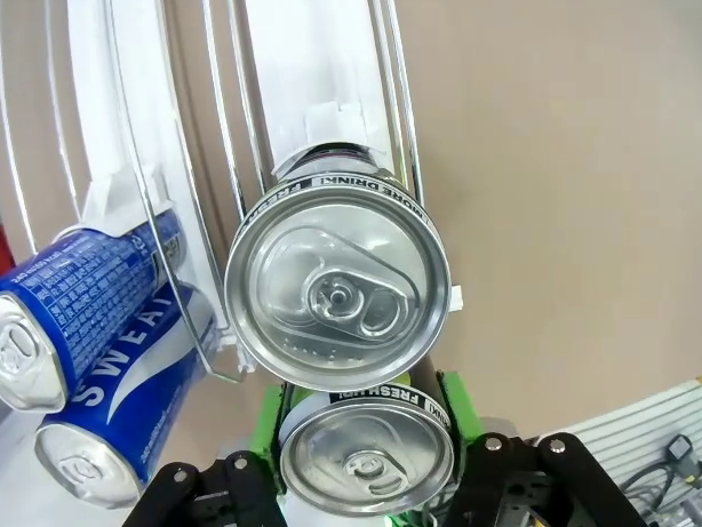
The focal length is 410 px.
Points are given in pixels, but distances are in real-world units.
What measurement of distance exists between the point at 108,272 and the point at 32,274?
3.6 cm

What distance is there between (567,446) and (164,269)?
196 millimetres

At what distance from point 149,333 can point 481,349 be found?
0.212 meters

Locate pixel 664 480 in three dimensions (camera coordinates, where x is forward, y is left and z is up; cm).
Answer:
(54.9, -60.7, -41.0)

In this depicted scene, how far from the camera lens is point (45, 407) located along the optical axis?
115mm

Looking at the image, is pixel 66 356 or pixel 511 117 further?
pixel 511 117

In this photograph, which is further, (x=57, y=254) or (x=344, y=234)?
(x=57, y=254)

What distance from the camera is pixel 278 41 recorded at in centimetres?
20.0

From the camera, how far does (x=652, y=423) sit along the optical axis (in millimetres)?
495

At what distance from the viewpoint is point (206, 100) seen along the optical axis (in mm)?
212

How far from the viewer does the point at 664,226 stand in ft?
0.805

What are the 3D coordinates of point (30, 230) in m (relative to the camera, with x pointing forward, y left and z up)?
(0.235, 0.231, 0.027)

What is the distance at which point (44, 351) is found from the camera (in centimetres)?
10.7

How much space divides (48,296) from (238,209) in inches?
5.22

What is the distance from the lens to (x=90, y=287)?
13.5 centimetres

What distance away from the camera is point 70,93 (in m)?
0.204

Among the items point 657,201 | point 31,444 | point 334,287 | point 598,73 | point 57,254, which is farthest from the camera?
point 31,444

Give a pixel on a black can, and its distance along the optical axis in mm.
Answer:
[366,449], 115 mm
